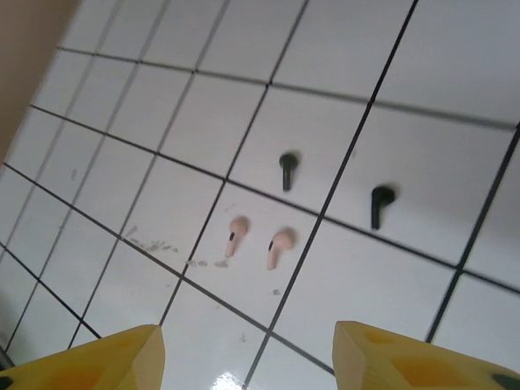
Query: Side of the black earbud located at 287,161 with respect to the end effector: left or right?
Result: I'd say right.
Query: Project the fingertip-to-black earbud located at 287,161 vector onto the approach axis: how long is it?
Result: 215 millimeters in the pointing direction.
Query: How far do the fingertips need to slide left or right to match up with the pale pink earbud located at 281,242?
Result: Close to 31 millimeters right.
